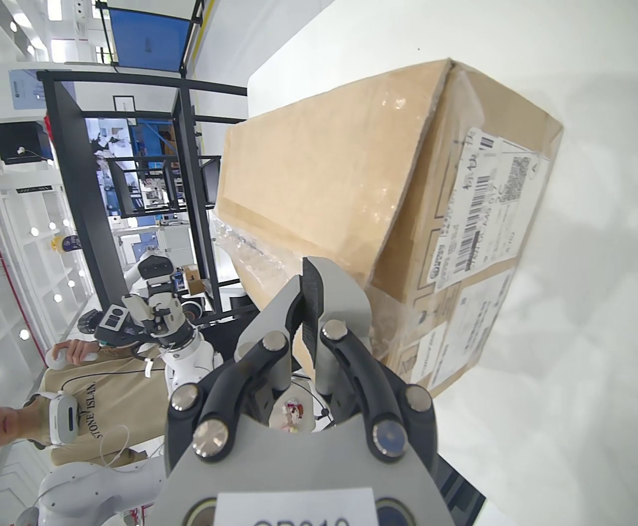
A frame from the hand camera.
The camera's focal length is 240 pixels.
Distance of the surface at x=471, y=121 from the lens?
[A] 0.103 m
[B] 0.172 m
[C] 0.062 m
[A] 0.103 m
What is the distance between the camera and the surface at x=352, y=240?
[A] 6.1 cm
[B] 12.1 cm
[B] 12.1 cm
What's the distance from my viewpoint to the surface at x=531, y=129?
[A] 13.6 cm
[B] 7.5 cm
[A] 13.6 cm
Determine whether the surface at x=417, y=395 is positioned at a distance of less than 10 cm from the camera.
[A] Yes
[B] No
[A] Yes
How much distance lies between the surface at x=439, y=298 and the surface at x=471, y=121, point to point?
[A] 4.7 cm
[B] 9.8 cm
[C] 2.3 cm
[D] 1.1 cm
[B] 9.8 cm
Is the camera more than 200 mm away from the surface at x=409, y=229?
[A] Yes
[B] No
[B] No
